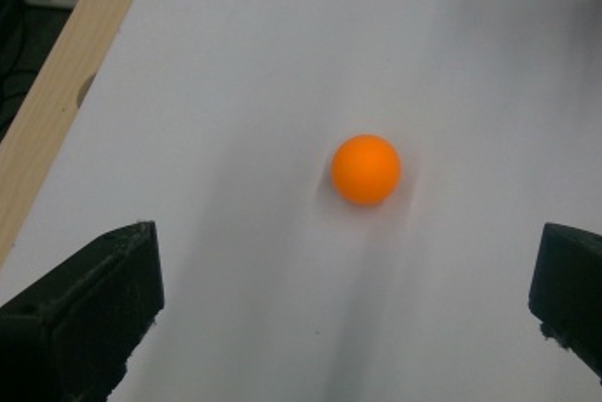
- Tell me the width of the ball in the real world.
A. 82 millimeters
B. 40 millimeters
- B
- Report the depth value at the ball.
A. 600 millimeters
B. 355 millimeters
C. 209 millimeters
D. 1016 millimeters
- C
